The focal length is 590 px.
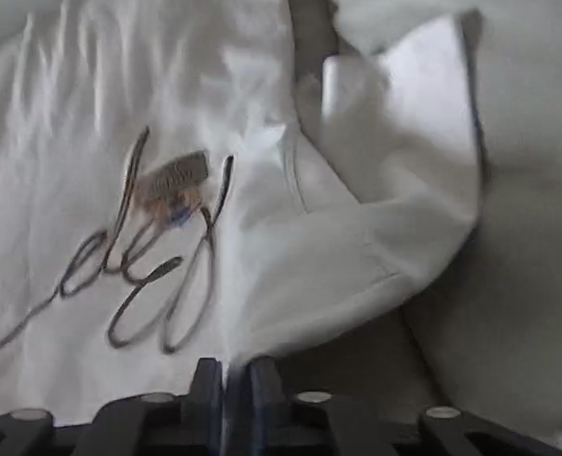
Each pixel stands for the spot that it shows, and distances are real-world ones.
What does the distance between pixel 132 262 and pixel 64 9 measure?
14.41 inches

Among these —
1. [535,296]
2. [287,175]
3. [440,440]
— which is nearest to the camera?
[440,440]

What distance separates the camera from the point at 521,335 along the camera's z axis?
0.199 meters

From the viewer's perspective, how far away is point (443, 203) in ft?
0.754

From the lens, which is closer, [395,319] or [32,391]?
[395,319]

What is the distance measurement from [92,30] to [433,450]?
504 millimetres

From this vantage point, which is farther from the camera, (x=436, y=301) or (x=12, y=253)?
(x=12, y=253)

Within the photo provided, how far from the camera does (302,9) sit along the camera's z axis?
1.340 ft

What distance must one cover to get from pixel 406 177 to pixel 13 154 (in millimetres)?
334

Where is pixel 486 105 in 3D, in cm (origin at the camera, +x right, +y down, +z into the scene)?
(8.9, -5.2, 23.9)

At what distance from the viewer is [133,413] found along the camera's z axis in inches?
3.53

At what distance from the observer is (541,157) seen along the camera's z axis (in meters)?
0.213

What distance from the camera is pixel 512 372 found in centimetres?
19.7

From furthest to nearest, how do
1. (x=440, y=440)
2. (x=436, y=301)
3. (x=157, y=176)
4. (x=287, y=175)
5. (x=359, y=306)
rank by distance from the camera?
1. (x=157, y=176)
2. (x=287, y=175)
3. (x=436, y=301)
4. (x=359, y=306)
5. (x=440, y=440)

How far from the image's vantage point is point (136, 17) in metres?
0.472

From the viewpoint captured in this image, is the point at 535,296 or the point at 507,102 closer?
the point at 535,296

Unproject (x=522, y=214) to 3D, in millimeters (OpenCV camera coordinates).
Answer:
(92, -5, 212)

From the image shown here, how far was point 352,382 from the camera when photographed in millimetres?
221

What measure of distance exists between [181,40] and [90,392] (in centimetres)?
27.6

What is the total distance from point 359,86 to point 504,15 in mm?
90

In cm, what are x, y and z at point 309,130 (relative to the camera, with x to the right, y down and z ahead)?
(1.6, -5.3, 31.6)

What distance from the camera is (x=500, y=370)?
7.88 inches

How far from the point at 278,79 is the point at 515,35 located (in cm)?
15.8
